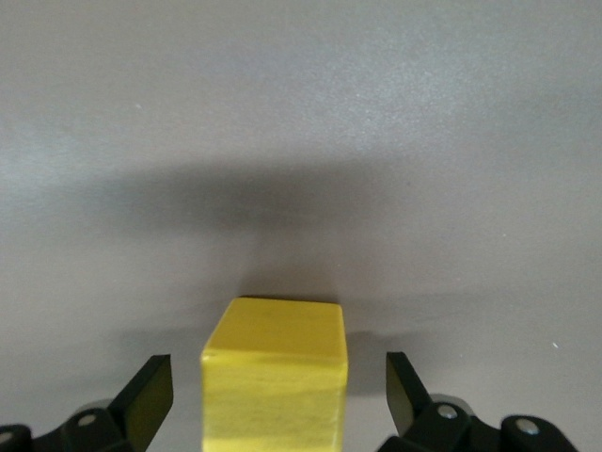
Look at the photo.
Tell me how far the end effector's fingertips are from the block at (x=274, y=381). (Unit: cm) About 3.6 cm from the block at (x=274, y=381).
